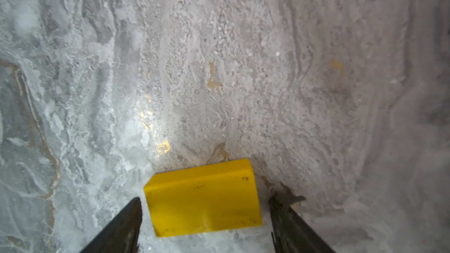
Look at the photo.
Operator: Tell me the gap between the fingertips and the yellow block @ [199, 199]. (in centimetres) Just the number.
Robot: 1.4
